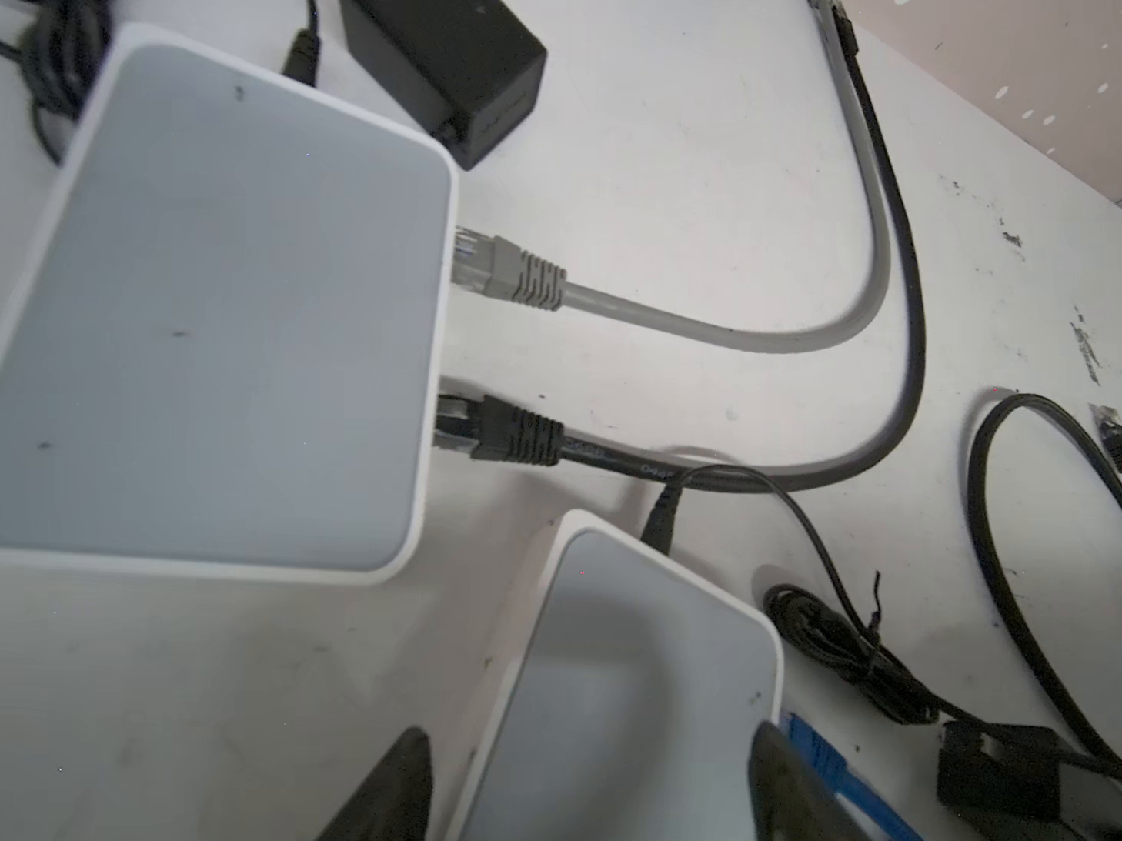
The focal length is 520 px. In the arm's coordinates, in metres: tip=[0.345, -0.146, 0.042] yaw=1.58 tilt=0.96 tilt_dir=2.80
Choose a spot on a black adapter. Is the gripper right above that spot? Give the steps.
Black adapter: pixel (1044, 809)
Where the gripper would land: (561, 746)
Offset right in the image ≈ 0.148 m
Offset up in the image ≈ -0.019 m
Image right, in the arm's axes = (cos(yaw), sin(yaw)) = (cos(1.58), sin(1.58)) = (-0.009, 1.000)
Image up, in the arm's axes = (-sin(yaw), cos(yaw)) = (-1.000, -0.009)
Move = offset right × image right + offset up × image up = 0.148 × (-0.009, 1.000) + (-0.019) × (-1.000, -0.009) = (0.018, 0.148) m
New position = tip + move = (0.345, -0.146) + (0.018, 0.148) = (0.363, 0.002) m
Length of the move = √(0.018² + 0.148²) = 0.149 m
Lined up (within 0.02 m)? 0.149 ≥ 0.02, so no
